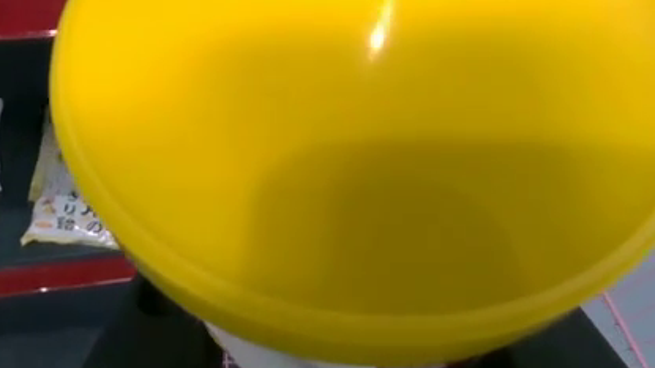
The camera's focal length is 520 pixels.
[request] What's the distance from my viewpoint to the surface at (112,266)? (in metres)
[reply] 0.674 metres.
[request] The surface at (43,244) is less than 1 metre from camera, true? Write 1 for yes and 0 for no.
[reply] 1
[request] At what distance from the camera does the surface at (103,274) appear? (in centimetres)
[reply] 67.4 centimetres.
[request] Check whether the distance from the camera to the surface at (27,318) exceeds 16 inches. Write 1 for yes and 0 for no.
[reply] 1
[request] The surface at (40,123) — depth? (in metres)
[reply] 0.763 metres.
